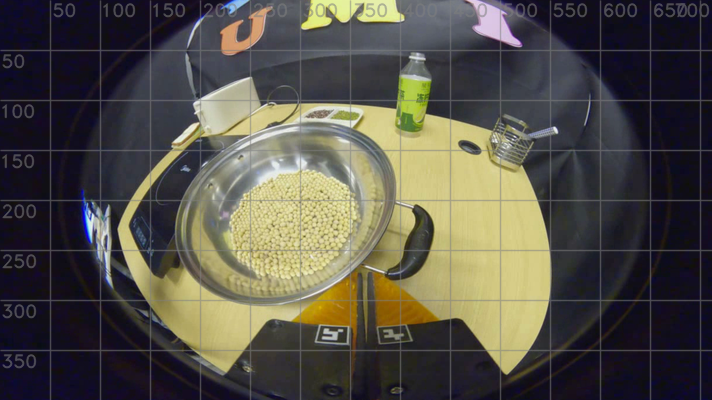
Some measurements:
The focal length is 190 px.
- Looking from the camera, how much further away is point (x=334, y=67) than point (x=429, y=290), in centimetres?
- 32.3 cm
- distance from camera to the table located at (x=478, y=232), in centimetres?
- 21.4 cm
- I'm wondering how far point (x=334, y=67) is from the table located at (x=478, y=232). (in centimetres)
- 68.6 cm
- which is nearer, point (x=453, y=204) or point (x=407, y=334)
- point (x=407, y=334)
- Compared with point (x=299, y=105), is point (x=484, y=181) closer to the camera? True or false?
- true
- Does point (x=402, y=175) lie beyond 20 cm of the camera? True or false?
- true
